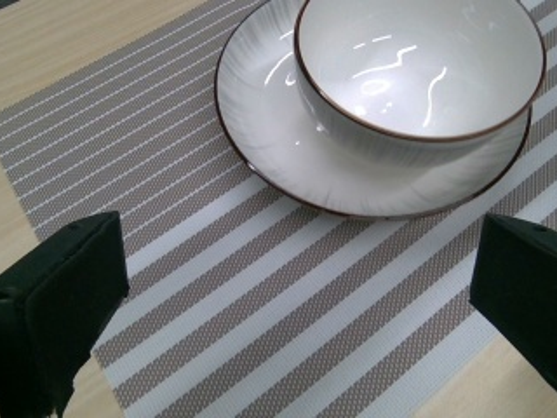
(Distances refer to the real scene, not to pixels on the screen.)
Query: How far apart, point to point, are the spot at (x=80, y=72) and the spot at (x=289, y=330)? Reply in plain English.
Result: As the crow flies, the spot at (x=80, y=72) to the spot at (x=289, y=330) is 9 inches.
Query: The spot at (x=333, y=260) is further than the spot at (x=108, y=239) by how much? Reply in plain English.
Result: How much farther the spot at (x=333, y=260) is than the spot at (x=108, y=239) from the camera: 5 inches.
Query: Work out how far the spot at (x=105, y=129) is from the spot at (x=183, y=122). Reply in plain English.
Result: The distance of the spot at (x=105, y=129) from the spot at (x=183, y=122) is about 2 inches.
